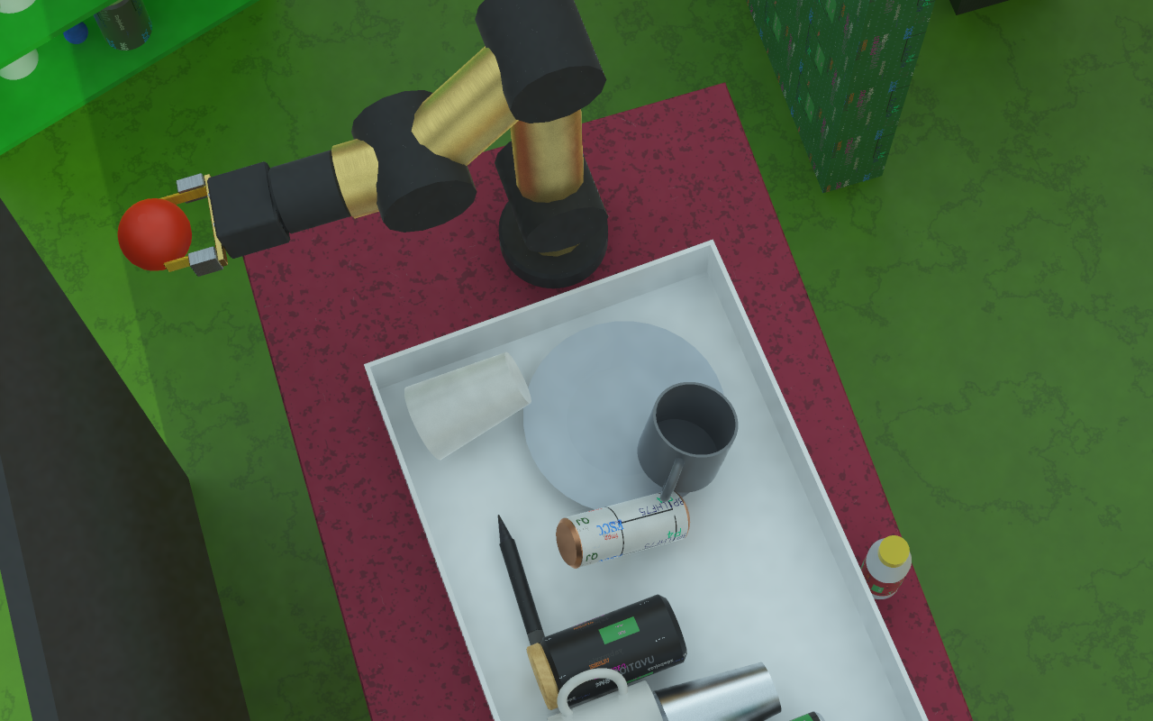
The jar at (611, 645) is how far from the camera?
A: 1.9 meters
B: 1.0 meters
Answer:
A: 1.9 meters
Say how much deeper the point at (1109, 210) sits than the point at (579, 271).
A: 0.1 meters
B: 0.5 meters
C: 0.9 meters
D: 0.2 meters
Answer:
C: 0.9 meters
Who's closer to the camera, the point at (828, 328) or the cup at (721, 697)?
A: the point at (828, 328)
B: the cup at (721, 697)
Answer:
B: the cup at (721, 697)
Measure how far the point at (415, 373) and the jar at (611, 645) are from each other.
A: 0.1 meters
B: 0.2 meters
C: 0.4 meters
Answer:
C: 0.4 meters
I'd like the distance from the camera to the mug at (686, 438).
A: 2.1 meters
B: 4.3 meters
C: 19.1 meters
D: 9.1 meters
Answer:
A: 2.1 meters
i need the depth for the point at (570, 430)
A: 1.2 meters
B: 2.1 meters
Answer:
B: 2.1 meters
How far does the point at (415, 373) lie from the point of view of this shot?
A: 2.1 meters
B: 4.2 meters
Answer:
A: 2.1 meters
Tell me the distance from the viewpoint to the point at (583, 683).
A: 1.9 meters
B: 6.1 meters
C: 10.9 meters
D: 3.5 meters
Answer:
A: 1.9 meters
